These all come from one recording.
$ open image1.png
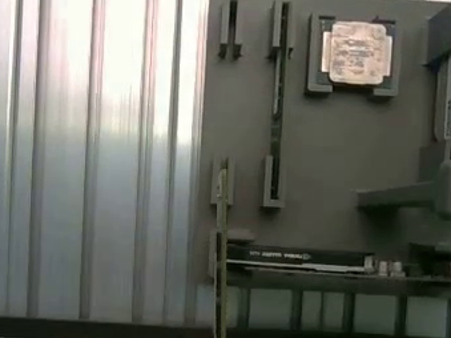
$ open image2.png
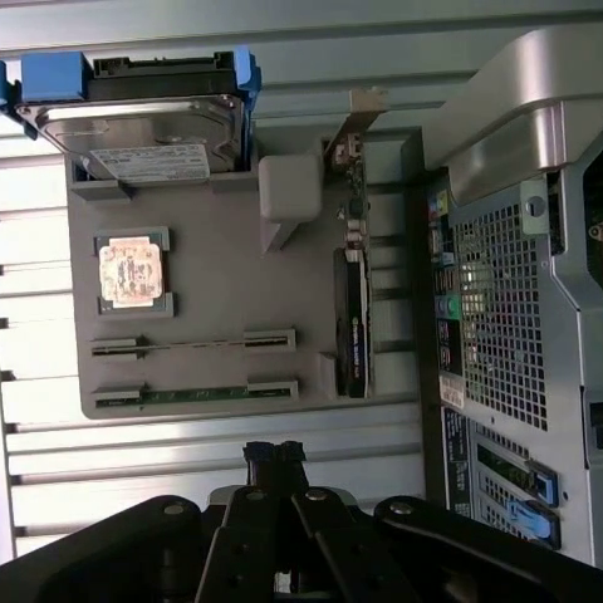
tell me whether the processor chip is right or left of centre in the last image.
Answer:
left
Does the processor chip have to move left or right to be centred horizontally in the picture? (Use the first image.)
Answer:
left
